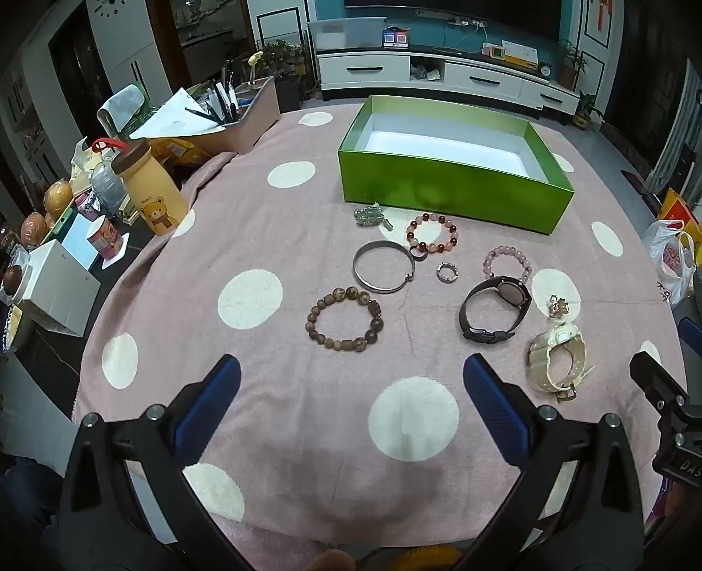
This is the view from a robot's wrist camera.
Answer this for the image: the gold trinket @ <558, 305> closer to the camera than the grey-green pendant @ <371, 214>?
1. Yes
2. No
1
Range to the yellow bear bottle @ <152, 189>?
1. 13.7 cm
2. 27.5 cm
2
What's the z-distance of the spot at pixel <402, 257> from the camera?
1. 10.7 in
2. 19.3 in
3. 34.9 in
1
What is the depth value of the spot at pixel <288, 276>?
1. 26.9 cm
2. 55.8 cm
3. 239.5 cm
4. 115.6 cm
1
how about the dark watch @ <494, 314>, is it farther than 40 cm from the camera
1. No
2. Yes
1
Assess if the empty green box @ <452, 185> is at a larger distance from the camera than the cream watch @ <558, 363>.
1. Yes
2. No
1
